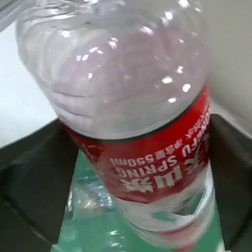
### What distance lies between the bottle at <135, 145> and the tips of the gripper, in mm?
51 mm

